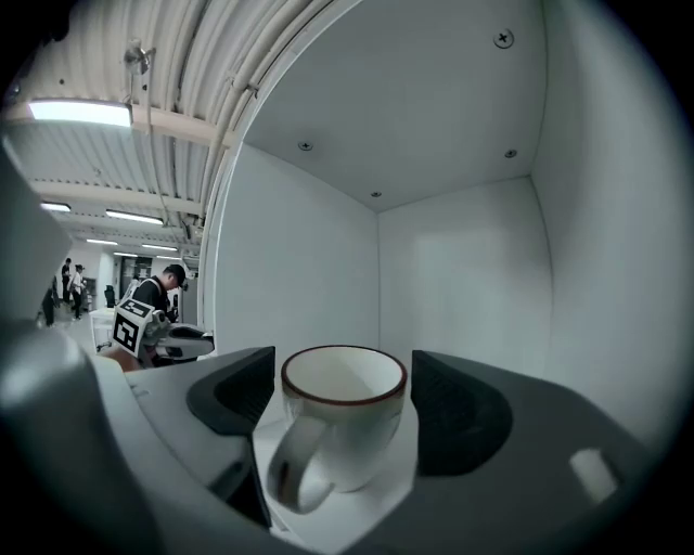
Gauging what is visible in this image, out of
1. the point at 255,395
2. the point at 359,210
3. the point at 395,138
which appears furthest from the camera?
the point at 359,210

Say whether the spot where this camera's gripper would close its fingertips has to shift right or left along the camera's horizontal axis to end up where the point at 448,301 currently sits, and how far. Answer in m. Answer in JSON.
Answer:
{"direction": "right", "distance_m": 0.159}

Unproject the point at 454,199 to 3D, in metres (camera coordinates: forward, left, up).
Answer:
(0.209, -0.170, 0.108)

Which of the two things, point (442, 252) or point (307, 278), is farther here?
point (442, 252)

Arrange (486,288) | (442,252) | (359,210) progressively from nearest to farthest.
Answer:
(486,288), (442,252), (359,210)

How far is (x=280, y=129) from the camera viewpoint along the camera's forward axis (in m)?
0.124

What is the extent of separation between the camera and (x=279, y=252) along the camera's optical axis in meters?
0.152

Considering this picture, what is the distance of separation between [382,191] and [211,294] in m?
0.520

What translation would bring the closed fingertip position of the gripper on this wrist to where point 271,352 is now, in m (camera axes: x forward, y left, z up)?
(-0.029, 0.030, 0.010)

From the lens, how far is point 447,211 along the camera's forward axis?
0.216m

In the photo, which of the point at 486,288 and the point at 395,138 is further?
the point at 486,288

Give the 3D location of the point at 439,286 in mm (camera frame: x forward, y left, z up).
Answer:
(220, -143, -23)

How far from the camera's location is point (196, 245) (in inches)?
139.77

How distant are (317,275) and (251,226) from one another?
0.086 meters

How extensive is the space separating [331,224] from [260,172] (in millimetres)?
101

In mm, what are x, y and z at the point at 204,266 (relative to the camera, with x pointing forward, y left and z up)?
(405, 410, 15)

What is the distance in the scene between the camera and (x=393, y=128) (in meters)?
0.125

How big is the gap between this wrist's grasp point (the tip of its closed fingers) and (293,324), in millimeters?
65

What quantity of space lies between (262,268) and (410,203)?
245 mm

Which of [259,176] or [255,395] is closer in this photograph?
[255,395]

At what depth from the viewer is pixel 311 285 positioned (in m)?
0.176

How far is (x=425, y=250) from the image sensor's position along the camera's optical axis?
0.236 m

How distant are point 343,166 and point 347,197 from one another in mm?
55

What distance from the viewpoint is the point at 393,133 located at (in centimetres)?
13.2

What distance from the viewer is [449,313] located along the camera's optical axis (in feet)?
0.679

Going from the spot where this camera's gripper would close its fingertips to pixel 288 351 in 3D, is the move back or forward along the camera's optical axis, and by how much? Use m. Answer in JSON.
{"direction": "forward", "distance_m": 0.042}

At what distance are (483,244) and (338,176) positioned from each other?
0.216 meters
